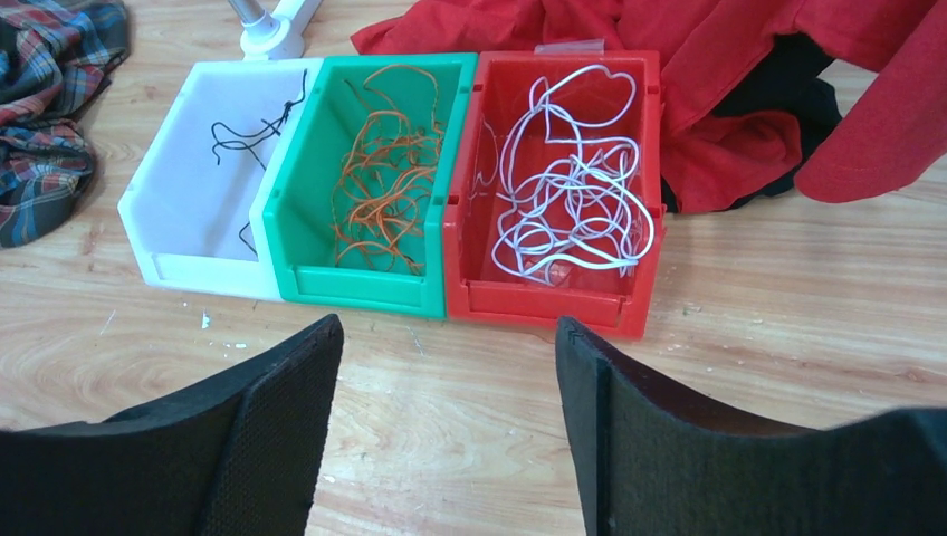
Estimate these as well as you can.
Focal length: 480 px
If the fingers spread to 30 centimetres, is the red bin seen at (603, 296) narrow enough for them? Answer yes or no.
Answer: yes
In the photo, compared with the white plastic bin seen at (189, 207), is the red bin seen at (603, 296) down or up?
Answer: down
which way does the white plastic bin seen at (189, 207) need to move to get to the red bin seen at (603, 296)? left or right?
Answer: right
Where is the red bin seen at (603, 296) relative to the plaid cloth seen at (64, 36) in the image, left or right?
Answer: right
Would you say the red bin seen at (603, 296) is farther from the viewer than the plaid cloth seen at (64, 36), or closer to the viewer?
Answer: closer
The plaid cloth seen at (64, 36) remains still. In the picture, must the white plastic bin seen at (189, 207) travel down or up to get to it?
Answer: up
